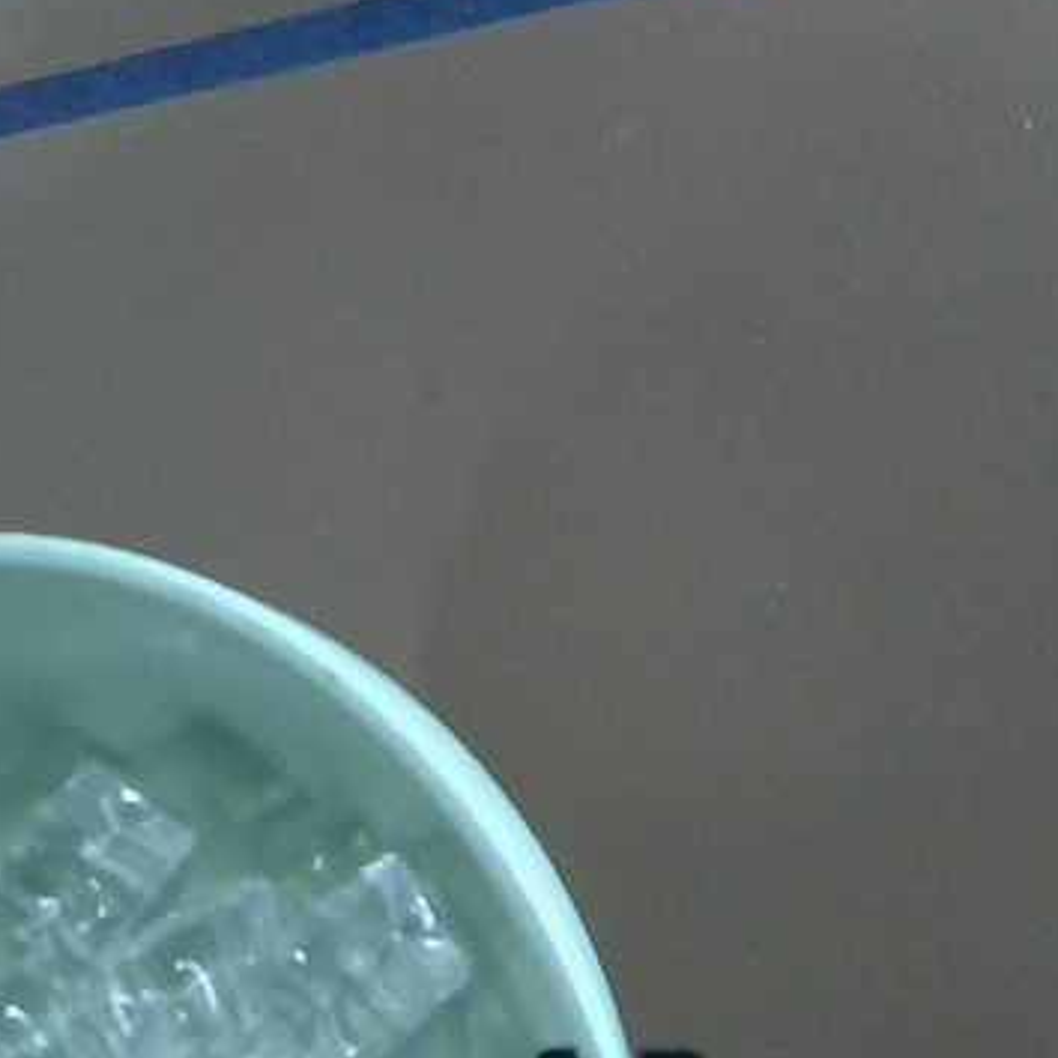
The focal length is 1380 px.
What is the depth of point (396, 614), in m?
0.239
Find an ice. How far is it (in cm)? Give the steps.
Location: (88, 862)
Endpoints: (25, 936), (141, 796)
Size in pixels = √((141 - 25)² + (936 - 796)²) = 182 px
Real size ≈ 2.6 cm
Depth = focal length × real size / size in pixels = 1380 × 2.6 / 182 = 19.7 cm
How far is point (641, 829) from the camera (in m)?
0.222
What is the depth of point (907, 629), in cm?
21.3
